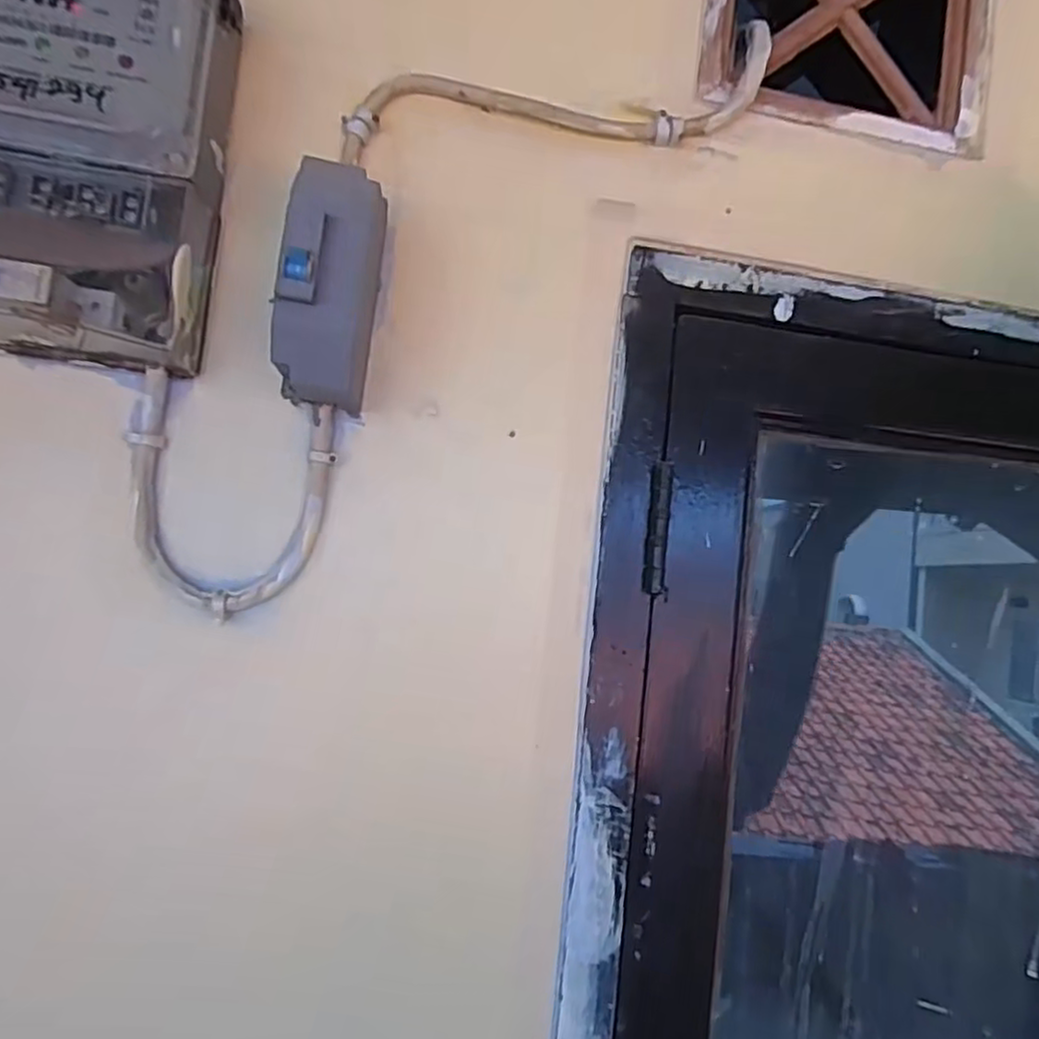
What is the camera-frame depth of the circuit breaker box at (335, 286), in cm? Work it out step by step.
Edge pixels: (347, 164), (308, 406)
Real size parallel to the image plane ≈ 13.1 cm
Size in pixels = √((347 − 308)² + (406 − 164)²) = 245 px
Focal length ≈ 690 px
Depth = focal length × real size ÷ size in pixels = 690 × 13.1 ÷ 245 = 36.9 cm
